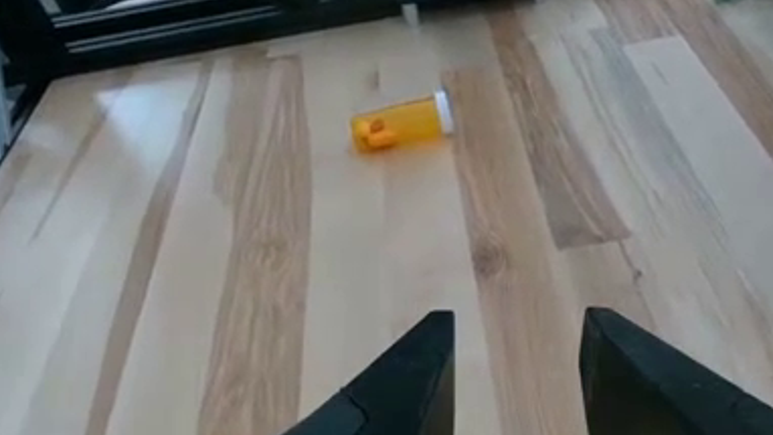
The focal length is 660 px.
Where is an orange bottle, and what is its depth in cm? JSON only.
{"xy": [411, 122], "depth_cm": 41.3}
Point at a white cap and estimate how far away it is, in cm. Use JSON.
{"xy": [442, 98], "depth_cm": 41.2}
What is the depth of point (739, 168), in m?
0.366
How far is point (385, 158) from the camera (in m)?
0.415
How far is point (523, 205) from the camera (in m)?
0.368
